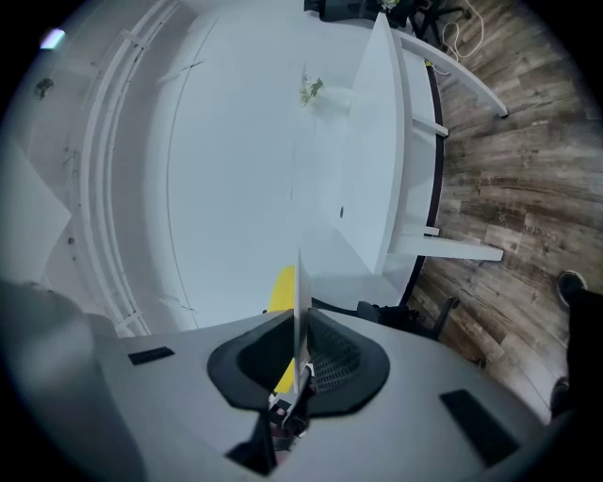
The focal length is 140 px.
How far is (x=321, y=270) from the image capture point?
42.02 inches

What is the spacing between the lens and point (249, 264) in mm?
1098

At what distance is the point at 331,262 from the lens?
1.041 m

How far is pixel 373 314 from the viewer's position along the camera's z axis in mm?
498

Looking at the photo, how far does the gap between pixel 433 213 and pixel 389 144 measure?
99.9 cm

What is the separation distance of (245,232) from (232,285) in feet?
1.733

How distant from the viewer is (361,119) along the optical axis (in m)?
0.493

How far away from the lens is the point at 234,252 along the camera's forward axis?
108.1 centimetres

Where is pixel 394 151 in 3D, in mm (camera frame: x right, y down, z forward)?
(217, -208, 267)

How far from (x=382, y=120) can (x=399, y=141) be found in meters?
0.132

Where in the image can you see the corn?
(282, 285)

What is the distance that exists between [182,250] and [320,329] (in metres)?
1.558

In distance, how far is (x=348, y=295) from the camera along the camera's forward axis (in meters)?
1.118

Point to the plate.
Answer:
(298,301)

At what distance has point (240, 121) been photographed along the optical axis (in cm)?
81.0

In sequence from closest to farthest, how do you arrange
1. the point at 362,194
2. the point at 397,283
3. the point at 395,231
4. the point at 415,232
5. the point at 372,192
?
the point at 395,231 → the point at 372,192 → the point at 362,194 → the point at 415,232 → the point at 397,283

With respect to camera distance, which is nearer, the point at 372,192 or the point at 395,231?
the point at 395,231

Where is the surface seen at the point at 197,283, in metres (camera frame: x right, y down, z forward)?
(-1.054, 0.447, 1.213)

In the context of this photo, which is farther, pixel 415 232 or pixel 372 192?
pixel 415 232
